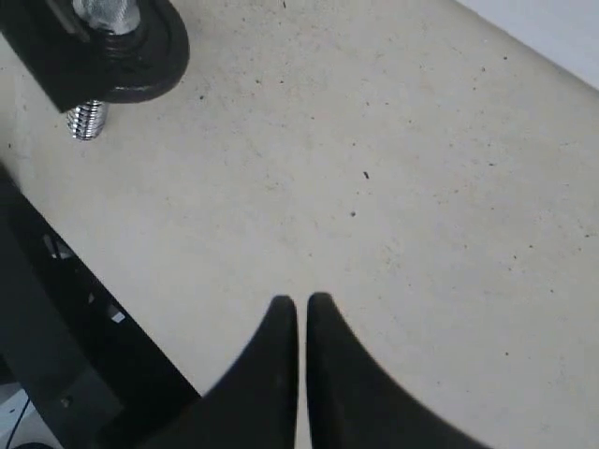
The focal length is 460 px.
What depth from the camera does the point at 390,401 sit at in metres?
0.072

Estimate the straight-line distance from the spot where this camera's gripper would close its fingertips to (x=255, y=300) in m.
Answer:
0.173

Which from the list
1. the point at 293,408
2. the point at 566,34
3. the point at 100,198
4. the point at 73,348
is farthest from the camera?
the point at 73,348

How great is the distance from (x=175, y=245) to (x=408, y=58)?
191mm

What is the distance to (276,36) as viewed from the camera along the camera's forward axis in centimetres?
26.2

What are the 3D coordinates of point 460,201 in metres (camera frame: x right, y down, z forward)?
(0.079, -0.002, 0.225)

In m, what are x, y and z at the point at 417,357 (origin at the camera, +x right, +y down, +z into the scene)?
(0.063, 0.080, 0.244)

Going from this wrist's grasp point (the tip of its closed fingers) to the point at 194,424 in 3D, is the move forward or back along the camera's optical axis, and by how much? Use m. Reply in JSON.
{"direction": "back", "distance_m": 0.054}

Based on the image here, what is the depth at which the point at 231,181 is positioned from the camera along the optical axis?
0.287 m

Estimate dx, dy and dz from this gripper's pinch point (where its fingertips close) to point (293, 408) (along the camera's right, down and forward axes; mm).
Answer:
(-2, 0, -44)

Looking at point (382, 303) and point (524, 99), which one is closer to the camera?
point (524, 99)

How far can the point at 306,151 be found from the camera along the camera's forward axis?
0.261 metres

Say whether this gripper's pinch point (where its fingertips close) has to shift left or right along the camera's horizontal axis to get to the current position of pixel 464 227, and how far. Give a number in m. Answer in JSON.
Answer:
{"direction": "right", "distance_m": 0.080}

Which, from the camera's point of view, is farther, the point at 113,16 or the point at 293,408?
the point at 113,16

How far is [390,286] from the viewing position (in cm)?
24.6

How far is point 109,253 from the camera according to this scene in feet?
1.135

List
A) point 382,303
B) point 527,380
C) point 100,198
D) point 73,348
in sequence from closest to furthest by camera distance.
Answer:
point 527,380
point 382,303
point 100,198
point 73,348

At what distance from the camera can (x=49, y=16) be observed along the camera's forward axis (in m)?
0.212

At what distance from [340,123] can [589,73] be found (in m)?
0.113

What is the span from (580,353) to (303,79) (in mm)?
190

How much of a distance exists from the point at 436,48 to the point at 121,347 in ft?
1.344

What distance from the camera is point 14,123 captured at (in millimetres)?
383

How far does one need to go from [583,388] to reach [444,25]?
0.178 metres

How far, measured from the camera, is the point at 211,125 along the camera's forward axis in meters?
0.290

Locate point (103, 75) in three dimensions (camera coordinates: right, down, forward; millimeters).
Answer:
(-95, -64, 228)

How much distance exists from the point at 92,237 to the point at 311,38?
0.224 meters
